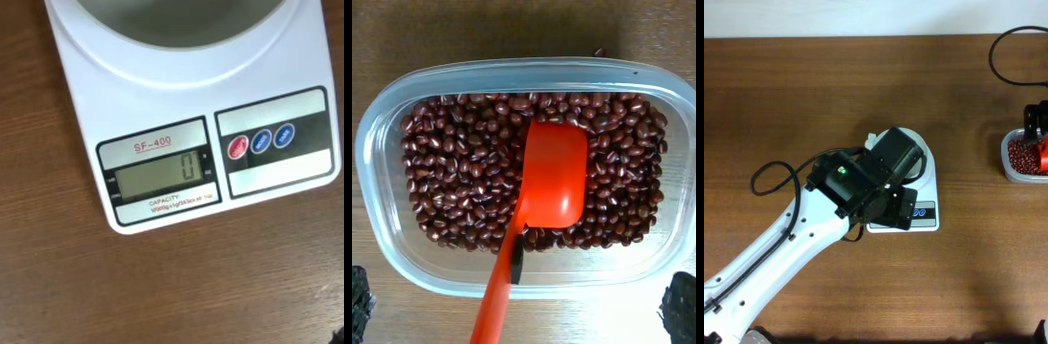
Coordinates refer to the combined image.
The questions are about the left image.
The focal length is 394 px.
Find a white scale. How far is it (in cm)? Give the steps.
Location: (214, 144)
Edges: (76, 115), (329, 52)
Size in pixels = √((329 - 76)² + (115 - 52)²) = 261 px
Actual size ≈ 15.3 cm
Distance = focal length × actual size / size in pixels = 394 × 15.3 / 261 = 23.1 cm
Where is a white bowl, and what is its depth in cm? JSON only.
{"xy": [175, 12], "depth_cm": 20.4}
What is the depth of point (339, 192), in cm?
26.7
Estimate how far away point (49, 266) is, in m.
0.273
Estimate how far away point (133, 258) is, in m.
0.273
